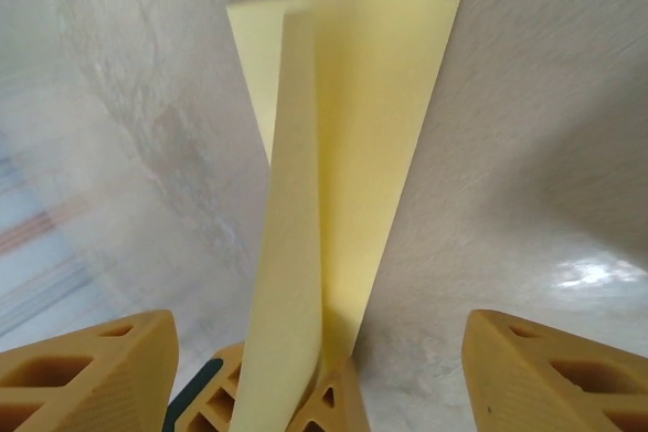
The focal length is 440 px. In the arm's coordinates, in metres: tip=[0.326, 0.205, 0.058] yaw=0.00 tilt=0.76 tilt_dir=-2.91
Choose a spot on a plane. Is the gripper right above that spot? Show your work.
Plane: at (353, 132)
Where the gripper would land: (435, 222)
Offset right in the picture ~ -0.025 m
Offset up in the picture ~ 0.022 m
Picture right, in the arm's axes = (cos(yaw), sin(yaw)) = (cos(0.00), sin(0.00)) = (1.000, 0.000)
Picture up, in the arm's axes = (-sin(yaw), cos(yaw)) = (0.000, 1.000)
Move = offset right * picture right + offset up * picture up = -0.025 * (1.000, 0.000) + 0.022 * (0.000, 1.000) = (-0.025, 0.022) m
New position = tip + move = (0.326, 0.205) + (-0.025, 0.022) = (0.301, 0.227) m
Distance to move = sqrt((-0.025)**2 + 0.022**2) = 0.033 m
Lined up (within 0.02 m)? 0.033 >= 0.02, so no
